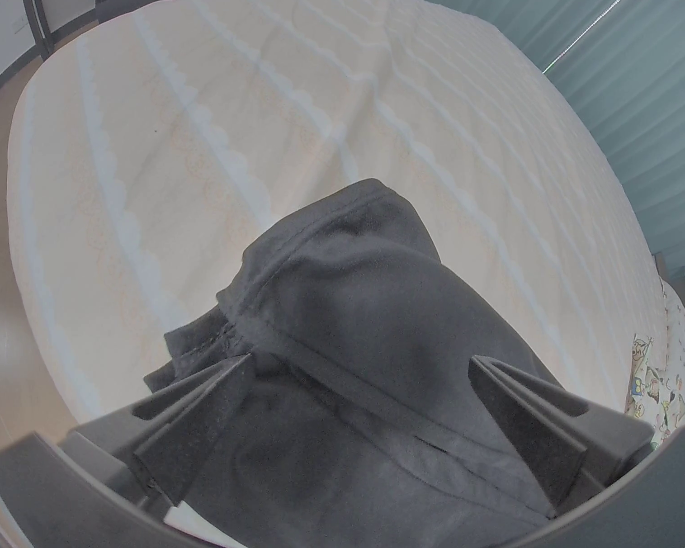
Could you check which is nearer to the camera, point (x=417, y=126) or point (x=246, y=134)?
point (x=246, y=134)

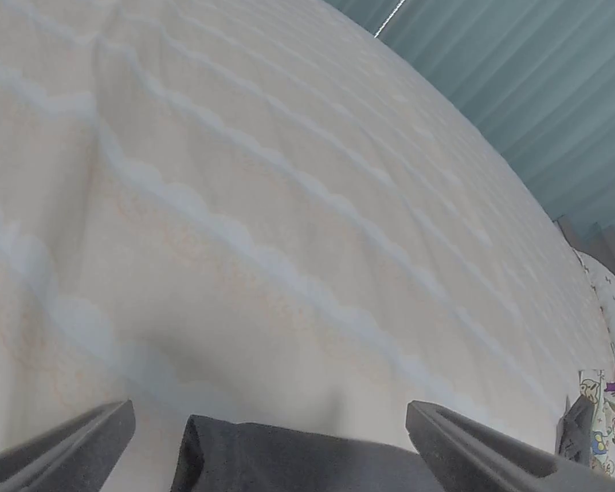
Could you check which is nearer to the camera, point (x=292, y=187) or point (x=214, y=439)?
point (x=214, y=439)

